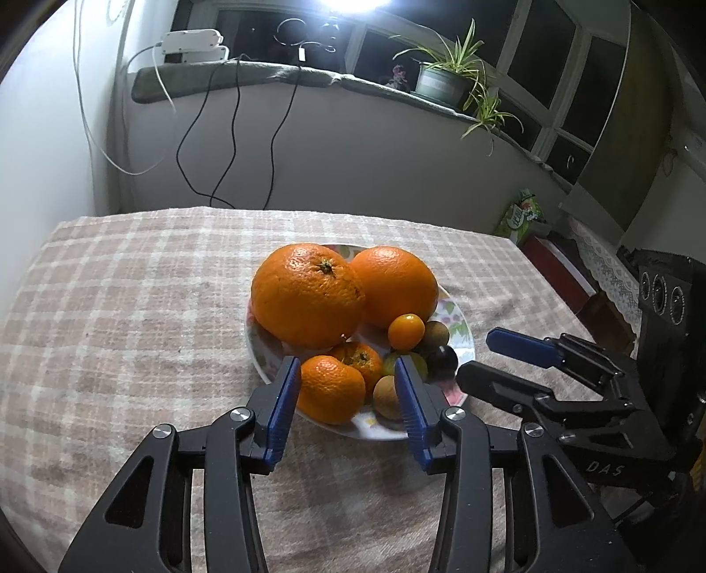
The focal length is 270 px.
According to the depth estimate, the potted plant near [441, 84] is 0.513 m from the camera.
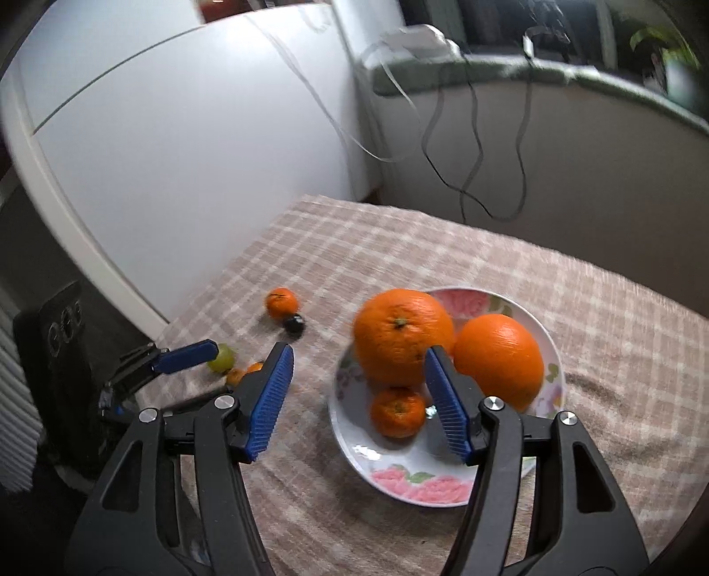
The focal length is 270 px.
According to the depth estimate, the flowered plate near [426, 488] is 0.135 m from the camera.
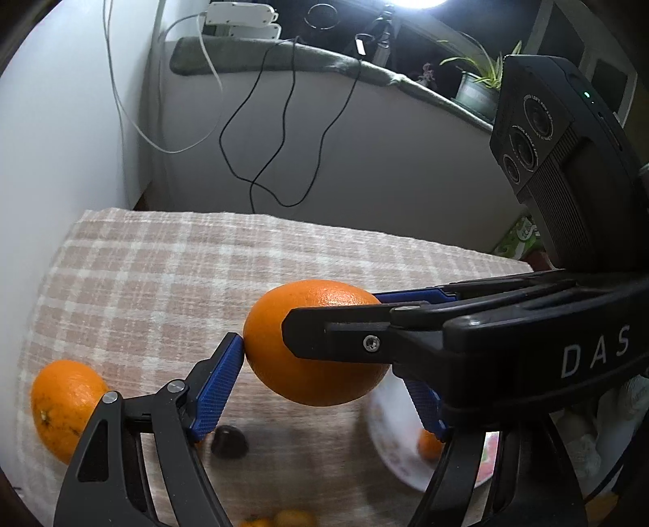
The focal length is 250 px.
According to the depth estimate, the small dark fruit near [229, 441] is 0.117 m from the camera.
